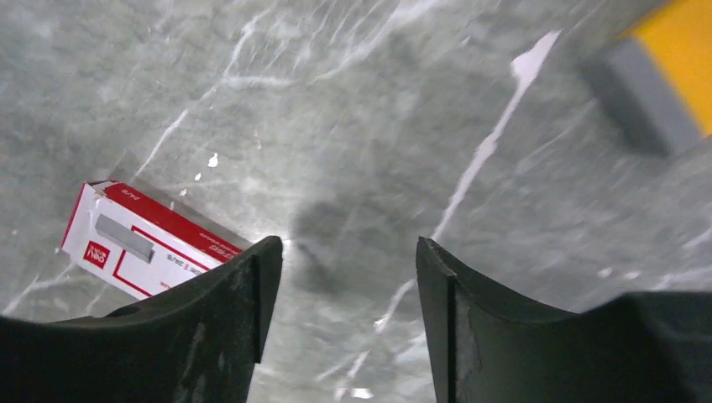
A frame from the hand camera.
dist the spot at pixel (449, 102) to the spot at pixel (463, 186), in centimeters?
3.4 centimeters
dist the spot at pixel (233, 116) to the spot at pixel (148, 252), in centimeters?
6.9 centimeters
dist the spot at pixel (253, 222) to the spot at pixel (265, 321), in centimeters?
4.8 centimeters
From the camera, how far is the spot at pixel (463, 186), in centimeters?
15.1 centimeters
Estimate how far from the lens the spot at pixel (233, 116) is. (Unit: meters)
0.155 meters
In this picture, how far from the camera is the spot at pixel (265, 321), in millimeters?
132 millimeters
